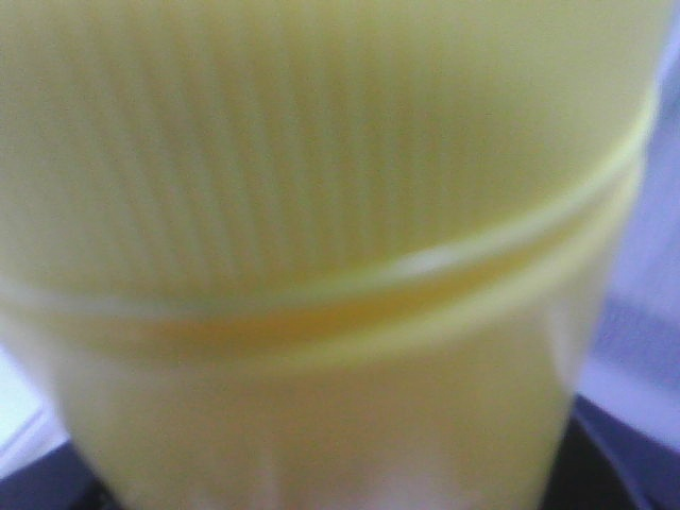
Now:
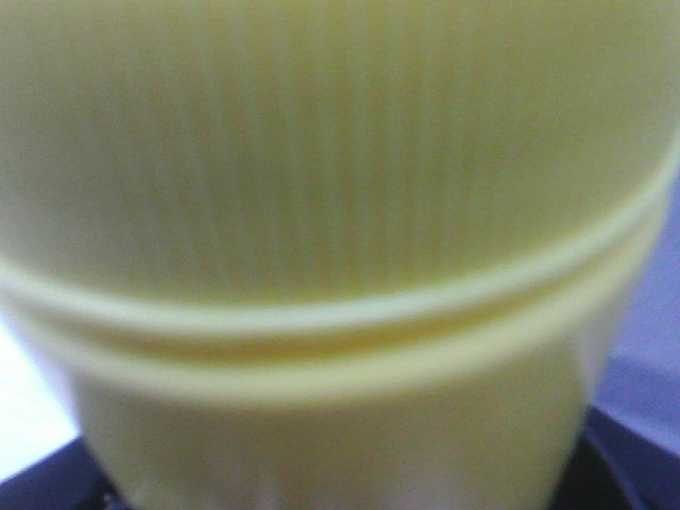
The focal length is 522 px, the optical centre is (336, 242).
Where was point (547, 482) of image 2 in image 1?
on the gripper
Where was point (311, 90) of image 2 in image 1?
out of view
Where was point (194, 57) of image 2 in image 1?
out of view
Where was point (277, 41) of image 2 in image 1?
out of view
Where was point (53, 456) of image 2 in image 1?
on the gripper
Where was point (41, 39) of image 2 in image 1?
out of view
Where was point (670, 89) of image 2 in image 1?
out of view
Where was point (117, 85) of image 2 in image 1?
out of view
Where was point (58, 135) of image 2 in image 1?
out of view
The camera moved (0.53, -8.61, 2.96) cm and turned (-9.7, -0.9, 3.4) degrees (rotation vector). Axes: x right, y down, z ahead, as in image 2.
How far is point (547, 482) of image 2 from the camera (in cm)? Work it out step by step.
Match in image 1: it moves with the camera, so can't triangulate
Depth by eye ≈ 5.3 cm
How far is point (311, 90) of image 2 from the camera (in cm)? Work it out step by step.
Match in image 1: out of view, so can't triangulate
Depth by eye ≈ 8.9 cm
